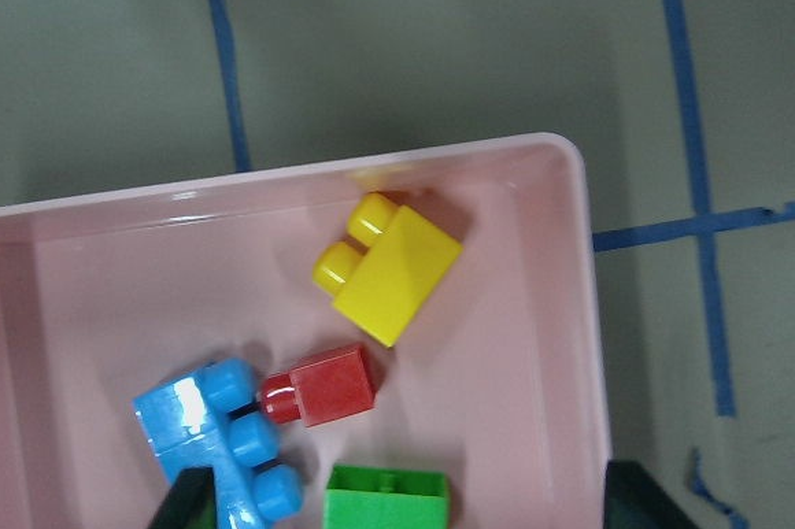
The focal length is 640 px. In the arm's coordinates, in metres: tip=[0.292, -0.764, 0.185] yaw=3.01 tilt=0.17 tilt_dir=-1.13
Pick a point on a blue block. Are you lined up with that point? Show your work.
Blue block: pixel (193, 429)
Spot straight below the gripper: (415, 362)
Gap right in the picture ≈ -0.115 m
Gap up in the picture ≈ -0.028 m
Picture right, in the arm's axes = (cos(yaw), sin(yaw)) = (cos(3.01), sin(3.01)) = (-0.991, 0.131)
Picture up, in the arm's axes = (-sin(yaw), cos(yaw)) = (-0.131, -0.991)
Move = gap right * picture right + gap up * picture up = -0.115 * (-0.991, 0.131) + (-0.028) * (-0.131, -0.991) = (0.118, 0.013) m
Goal = tip + move = (0.292, -0.764) + (0.118, 0.013) = (0.410, -0.751) m
Length of the move = sqrt(0.118^2 + 0.013^2) = 0.119 m
Lined up (within 0.02 m)? 0.119 >= 0.02, so no
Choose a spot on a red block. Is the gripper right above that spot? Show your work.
Red block: pixel (331, 388)
Spot straight below the gripper: (415, 362)
Gap right in the picture ≈ -0.043 m
Gap up in the picture ≈ -0.009 m
Picture right, in the arm's axes = (cos(yaw), sin(yaw)) = (cos(3.01), sin(3.01)) = (-0.991, 0.131)
Picture up, in the arm's axes = (-sin(yaw), cos(yaw)) = (-0.131, -0.991)
Move = gap right * picture right + gap up * picture up = -0.043 * (-0.991, 0.131) + (-0.009) * (-0.131, -0.991) = (0.044, 0.003) m
Goal = tip + move = (0.292, -0.764) + (0.044, 0.003) = (0.336, -0.761) m
Length of the move = sqrt(0.044^2 + 0.003^2) = 0.044 m
Lined up (within 0.02 m)? 0.044 >= 0.02, so no
